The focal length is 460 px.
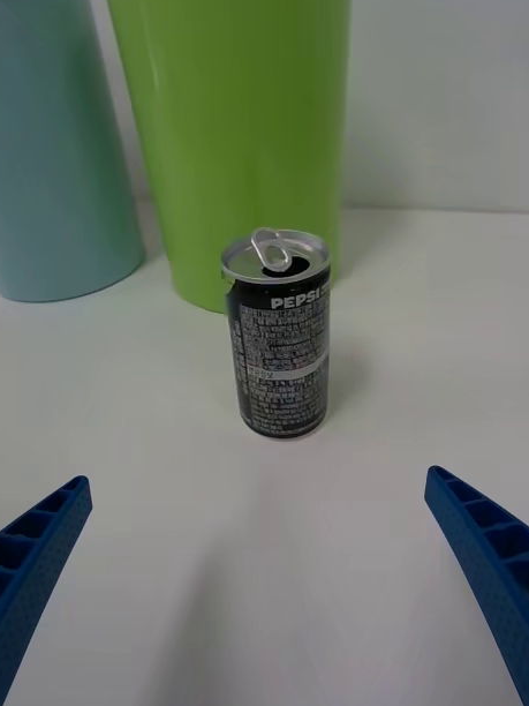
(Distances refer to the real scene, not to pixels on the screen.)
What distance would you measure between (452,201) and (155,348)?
0.363m

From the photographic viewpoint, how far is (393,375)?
29.1 centimetres

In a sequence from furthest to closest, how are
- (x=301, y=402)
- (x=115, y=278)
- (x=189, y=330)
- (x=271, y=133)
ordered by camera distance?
(x=115, y=278) > (x=189, y=330) > (x=271, y=133) > (x=301, y=402)

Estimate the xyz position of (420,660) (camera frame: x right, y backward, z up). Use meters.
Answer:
(0.057, -0.165, -0.113)

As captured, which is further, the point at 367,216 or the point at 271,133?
the point at 367,216

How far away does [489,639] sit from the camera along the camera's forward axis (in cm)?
16.9

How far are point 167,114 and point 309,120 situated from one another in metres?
0.089

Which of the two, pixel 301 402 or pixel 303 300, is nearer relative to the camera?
pixel 303 300

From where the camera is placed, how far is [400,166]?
485 mm

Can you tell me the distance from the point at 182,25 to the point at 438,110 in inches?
11.73

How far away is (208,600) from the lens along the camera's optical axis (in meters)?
0.187

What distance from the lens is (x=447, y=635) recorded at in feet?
0.562

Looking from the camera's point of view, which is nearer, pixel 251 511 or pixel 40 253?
pixel 251 511

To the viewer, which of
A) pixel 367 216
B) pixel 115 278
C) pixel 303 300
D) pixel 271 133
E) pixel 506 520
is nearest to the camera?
pixel 506 520

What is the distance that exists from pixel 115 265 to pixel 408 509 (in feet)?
1.055

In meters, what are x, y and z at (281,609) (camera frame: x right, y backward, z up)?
(0.007, -0.182, -0.104)

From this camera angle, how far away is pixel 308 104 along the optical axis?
279 millimetres

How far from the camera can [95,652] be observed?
0.173 metres

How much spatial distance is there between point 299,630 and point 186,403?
0.146m

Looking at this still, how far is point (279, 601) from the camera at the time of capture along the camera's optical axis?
0.185m

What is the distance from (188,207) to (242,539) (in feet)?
0.717

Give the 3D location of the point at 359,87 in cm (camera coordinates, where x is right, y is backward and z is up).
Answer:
(9.4, -45.2, 26.6)

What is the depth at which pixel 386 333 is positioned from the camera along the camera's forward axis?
327 mm
